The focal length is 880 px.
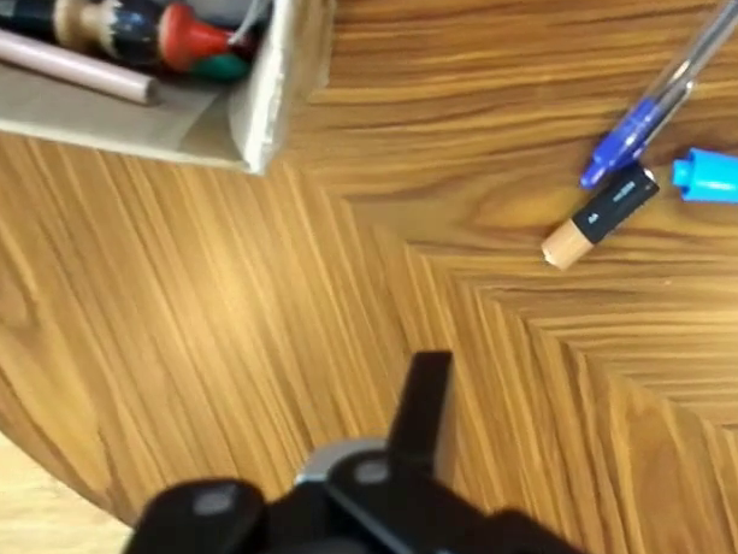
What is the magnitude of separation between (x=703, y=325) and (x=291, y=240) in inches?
6.67

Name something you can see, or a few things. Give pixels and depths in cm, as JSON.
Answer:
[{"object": "slim pen", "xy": [704, 45], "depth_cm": 30.3}, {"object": "battery", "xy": [600, 217], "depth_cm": 32.4}]

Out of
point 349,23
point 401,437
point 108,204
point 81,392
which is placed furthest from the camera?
point 81,392

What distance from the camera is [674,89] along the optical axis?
0.31 metres

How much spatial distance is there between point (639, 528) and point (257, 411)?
0.18 meters

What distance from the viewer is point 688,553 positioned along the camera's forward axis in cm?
39.4

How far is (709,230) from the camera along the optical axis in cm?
33.3

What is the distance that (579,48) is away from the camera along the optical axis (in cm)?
31.0

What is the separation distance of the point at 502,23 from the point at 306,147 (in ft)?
0.28

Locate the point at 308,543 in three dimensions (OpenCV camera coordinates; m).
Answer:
(-0.007, 0.034, 0.114)

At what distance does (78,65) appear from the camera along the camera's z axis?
0.25 m

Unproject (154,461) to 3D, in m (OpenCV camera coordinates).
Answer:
(-0.087, 0.077, 0.390)

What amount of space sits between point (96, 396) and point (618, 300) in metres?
0.21

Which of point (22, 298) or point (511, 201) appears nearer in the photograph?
point (511, 201)

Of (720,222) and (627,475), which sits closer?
(720,222)

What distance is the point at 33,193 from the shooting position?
347 millimetres

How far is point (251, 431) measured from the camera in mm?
382

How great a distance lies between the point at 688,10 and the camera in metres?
0.30
